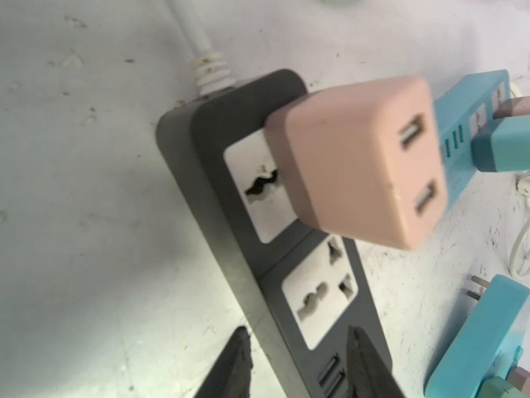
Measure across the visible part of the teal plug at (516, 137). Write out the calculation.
Physical span ≈ 3.9 cm
Opposite edges: (514, 116), (521, 171)
Span in the image = √((521 - 514)² + (171 - 116)²) = 55 px
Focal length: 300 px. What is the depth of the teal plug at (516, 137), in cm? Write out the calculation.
Distance = focal length · physical span / span in the image = 300 · 3.9 / 55 = 21.3 cm
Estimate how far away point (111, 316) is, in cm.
10.0
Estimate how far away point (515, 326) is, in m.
0.268
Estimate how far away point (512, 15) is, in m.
0.358
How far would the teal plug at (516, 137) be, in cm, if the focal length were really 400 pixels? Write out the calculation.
Distance = focal length · physical span / span in the image = 400 · 3.9 / 55 = 28.4 cm
